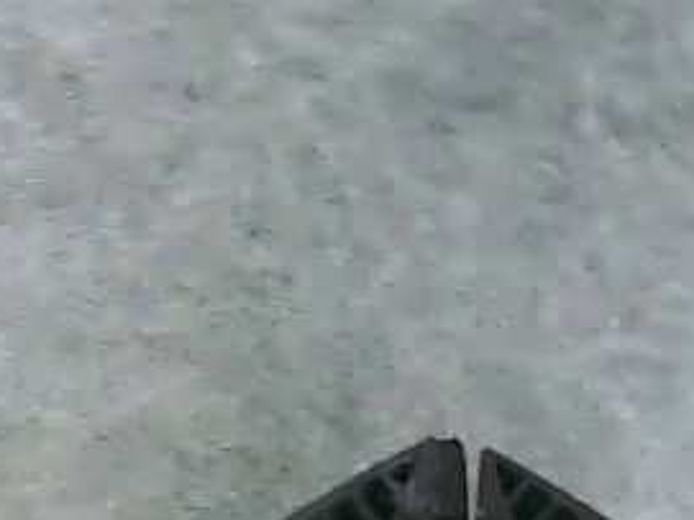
Is it more than 10 cm from the camera to the point at [185, 280]?
Answer: yes
What's the z-distance of the point at [203, 467] from the camera (cm)? A rough figure will do. Digits only.
Answer: 27
Does the point at [242, 70] lie beyond 41 cm of the camera?
Answer: no
Find the distance between the point at [377, 293] and the camera. Use cm. A rough figure will do. Digits only.
Answer: 27
In this picture, how far from the camera is the point at [37, 111] (cm)? A rough figure will do. Digits only.
Answer: 26
At what distance from the camera does the point at [528, 160] appear (cm)? A rough figure will do. Digits only.
Answer: 26
